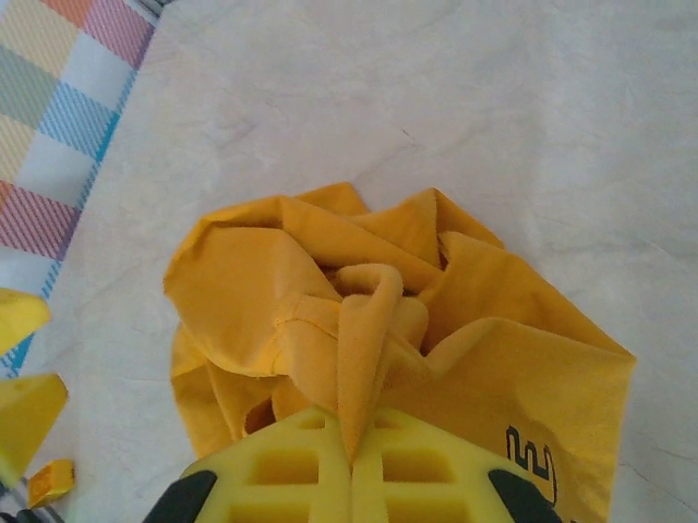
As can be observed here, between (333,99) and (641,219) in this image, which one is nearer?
(641,219)

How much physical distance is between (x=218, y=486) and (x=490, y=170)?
11.58 inches

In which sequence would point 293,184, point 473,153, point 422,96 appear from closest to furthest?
point 473,153
point 422,96
point 293,184

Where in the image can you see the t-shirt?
(360, 316)

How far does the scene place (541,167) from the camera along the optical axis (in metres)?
0.289

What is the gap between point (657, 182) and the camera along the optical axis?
250 mm

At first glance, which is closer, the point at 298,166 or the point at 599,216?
the point at 599,216

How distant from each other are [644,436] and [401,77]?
0.317 meters

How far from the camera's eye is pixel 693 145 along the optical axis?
0.246 m

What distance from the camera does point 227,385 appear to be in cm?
28.5

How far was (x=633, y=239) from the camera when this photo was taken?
0.815 ft

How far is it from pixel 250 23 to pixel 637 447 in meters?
0.578

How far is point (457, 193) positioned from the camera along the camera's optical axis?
0.317 meters

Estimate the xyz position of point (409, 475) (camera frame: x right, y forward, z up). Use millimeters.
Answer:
(11, 72, -36)

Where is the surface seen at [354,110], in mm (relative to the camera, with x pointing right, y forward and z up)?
(10, 397, 142)

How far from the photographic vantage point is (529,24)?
326 mm

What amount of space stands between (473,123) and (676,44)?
128mm

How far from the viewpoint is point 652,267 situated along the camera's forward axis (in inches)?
9.42
